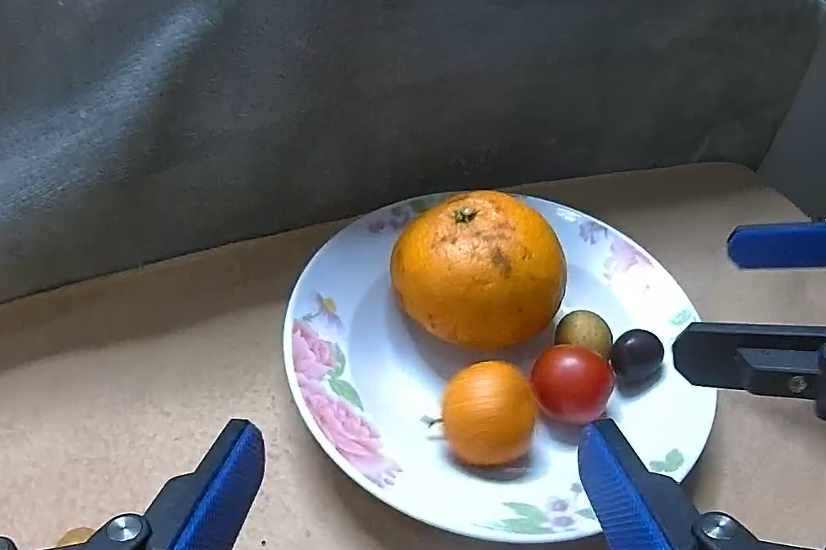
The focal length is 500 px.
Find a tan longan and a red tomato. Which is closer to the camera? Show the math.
Tan longan: at (583, 332), depth ≈ 20.0 cm
Red tomato: at (573, 383), depth ≈ 17.9 cm
Depths: 17.9 < 20.0
Answer: red tomato
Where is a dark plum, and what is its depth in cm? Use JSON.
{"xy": [638, 355], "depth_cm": 18.9}
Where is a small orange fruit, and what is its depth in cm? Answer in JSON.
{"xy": [489, 414], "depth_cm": 16.4}
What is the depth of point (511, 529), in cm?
13.8
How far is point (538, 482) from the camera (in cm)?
16.7
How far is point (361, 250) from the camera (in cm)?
22.8
